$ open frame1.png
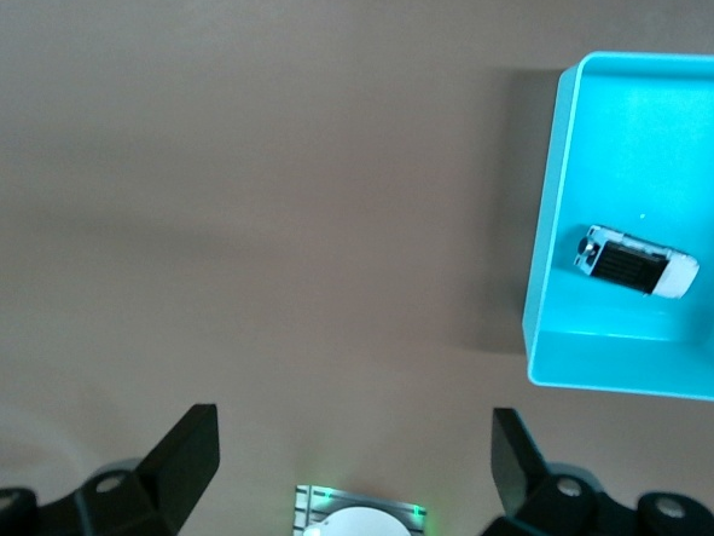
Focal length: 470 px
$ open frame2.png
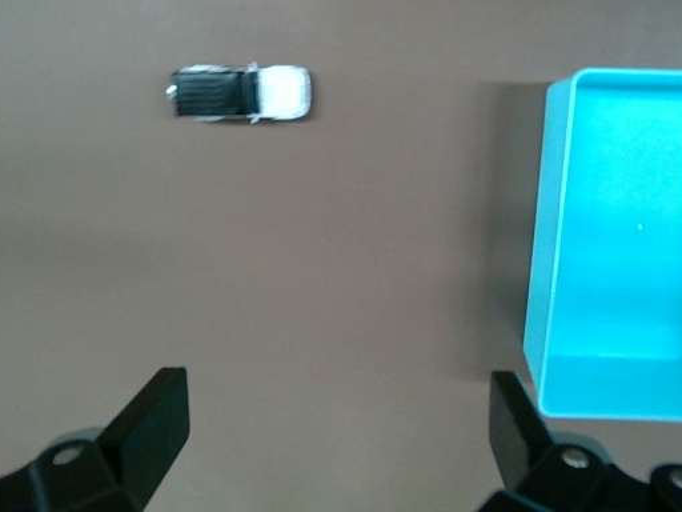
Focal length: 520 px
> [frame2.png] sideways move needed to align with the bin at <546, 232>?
The left/right displacement of the bin at <546, 232> relative to the tool tip is 6.7 in right.
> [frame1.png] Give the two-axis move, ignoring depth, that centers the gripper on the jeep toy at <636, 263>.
The alignment correction needed for the jeep toy at <636, 263> in the gripper's frame is 9.9 in right and 0.5 in up.
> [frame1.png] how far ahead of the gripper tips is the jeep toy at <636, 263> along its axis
The forward offset of the jeep toy at <636, 263> from the gripper's fingertips along the gripper's axis is 11.2 in.
